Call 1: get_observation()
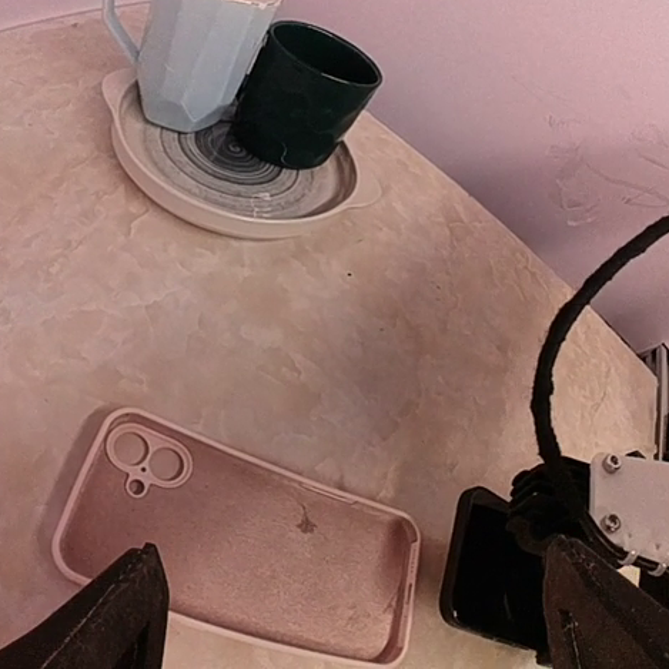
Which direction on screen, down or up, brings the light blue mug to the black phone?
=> down
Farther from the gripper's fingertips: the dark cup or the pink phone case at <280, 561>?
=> the dark cup
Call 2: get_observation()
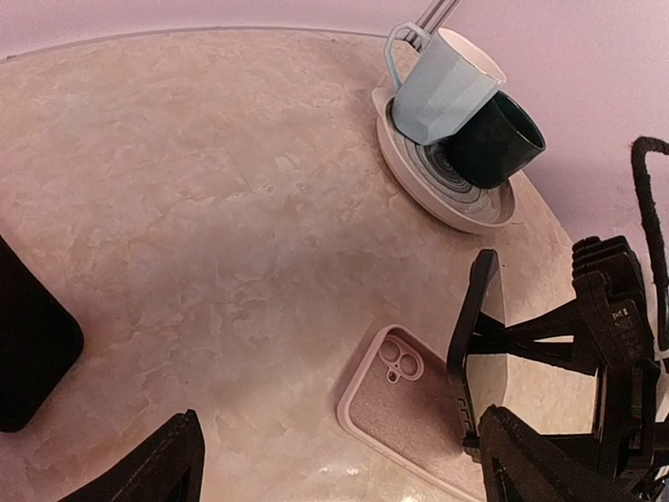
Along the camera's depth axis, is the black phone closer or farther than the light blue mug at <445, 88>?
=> closer
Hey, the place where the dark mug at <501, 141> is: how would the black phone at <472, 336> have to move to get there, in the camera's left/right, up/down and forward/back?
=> right 0.108 m, up 0.146 m and forward 0.188 m
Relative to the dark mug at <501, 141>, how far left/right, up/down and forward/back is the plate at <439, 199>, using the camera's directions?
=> left 0.075 m, down 0.064 m and back 0.020 m
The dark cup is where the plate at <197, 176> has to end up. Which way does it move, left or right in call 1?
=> right
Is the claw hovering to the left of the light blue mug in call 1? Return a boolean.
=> false
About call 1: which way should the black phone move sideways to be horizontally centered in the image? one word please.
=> left
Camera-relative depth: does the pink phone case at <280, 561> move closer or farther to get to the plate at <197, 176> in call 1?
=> farther
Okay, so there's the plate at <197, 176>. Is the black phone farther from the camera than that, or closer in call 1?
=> closer
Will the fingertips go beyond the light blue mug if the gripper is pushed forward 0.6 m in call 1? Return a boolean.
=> true
